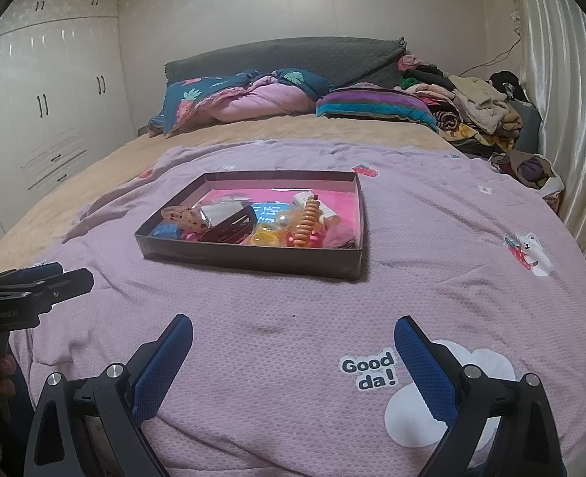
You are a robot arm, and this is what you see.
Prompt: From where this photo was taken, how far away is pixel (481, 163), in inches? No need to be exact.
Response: 22 inches

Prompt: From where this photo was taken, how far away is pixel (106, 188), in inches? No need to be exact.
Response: 26 inches

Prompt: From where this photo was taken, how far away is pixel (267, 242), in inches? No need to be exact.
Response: 12 inches

